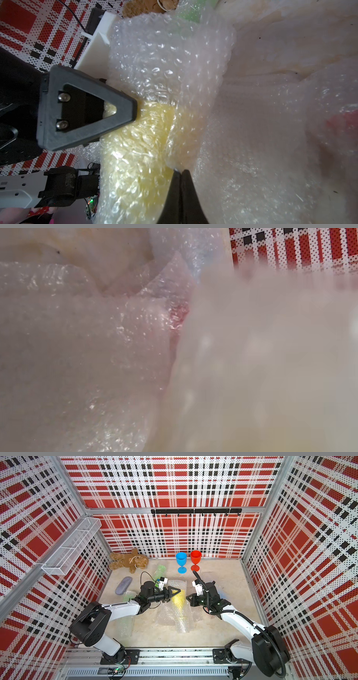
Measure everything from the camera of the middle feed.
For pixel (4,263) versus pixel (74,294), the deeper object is pixel (74,294).
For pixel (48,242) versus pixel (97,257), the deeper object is pixel (97,257).
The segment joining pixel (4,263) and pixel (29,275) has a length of 14 mm.
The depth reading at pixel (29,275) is 201 mm.
